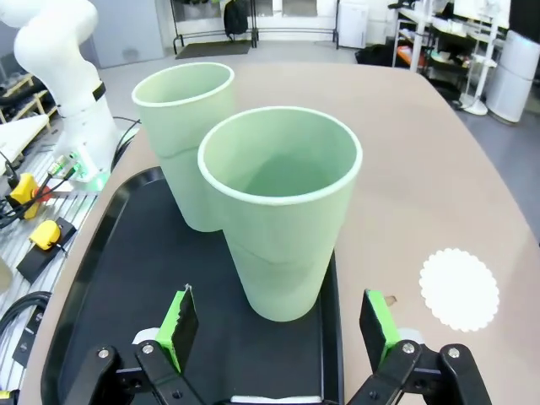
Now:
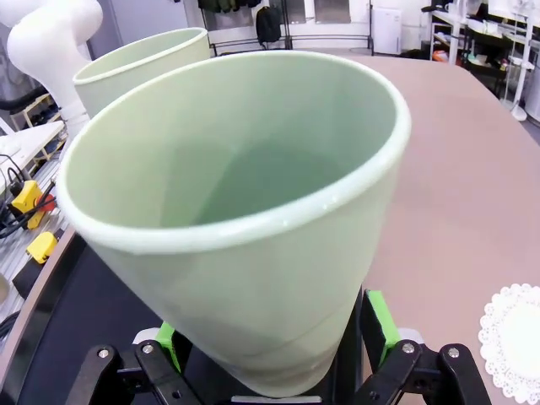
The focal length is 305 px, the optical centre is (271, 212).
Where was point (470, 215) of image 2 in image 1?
[411, 199]
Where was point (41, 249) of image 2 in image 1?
[45, 236]
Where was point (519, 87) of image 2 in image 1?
[480, 83]
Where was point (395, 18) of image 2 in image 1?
[361, 14]
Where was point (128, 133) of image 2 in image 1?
[216, 151]
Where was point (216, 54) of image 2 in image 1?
[183, 44]
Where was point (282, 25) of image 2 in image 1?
[249, 18]
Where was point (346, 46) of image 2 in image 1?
[311, 39]
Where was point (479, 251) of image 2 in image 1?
[417, 224]
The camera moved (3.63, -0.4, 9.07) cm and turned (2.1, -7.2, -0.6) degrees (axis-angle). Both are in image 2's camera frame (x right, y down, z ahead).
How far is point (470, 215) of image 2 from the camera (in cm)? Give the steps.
Same point in image 1: (411, 199)
Lens distortion: too large to triangulate
Depth ≈ 23.7 cm
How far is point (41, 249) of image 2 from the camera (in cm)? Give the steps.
Same point in image 1: (45, 236)
Lens distortion: too large to triangulate
Depth ≈ 42.8 cm
